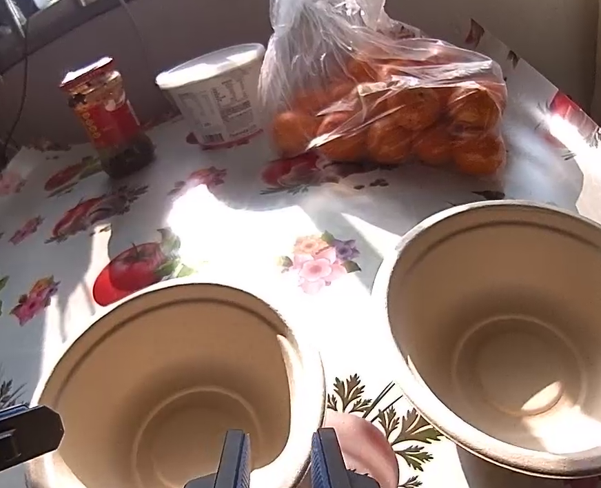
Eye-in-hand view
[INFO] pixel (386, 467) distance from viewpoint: 15 cm
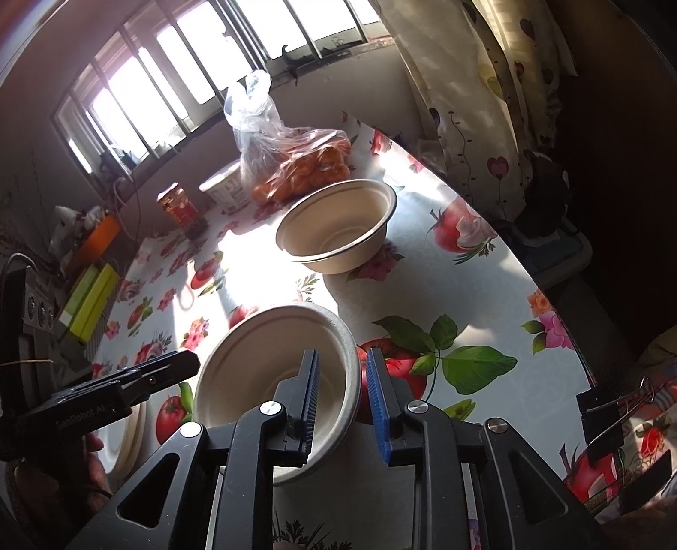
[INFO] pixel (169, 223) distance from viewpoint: 73 cm
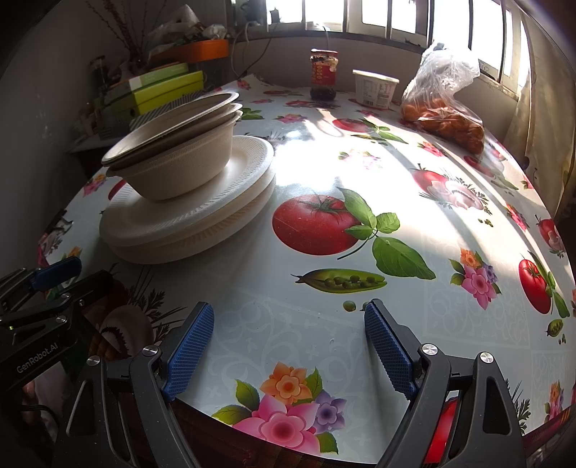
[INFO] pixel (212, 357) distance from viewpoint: 10 cm
